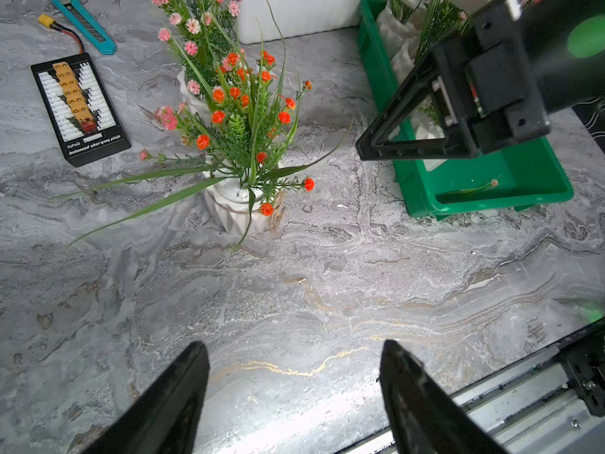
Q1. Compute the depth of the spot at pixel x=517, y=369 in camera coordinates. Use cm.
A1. around 34.2cm

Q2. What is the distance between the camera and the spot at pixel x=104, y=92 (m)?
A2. around 0.316m

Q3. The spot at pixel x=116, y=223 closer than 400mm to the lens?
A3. yes

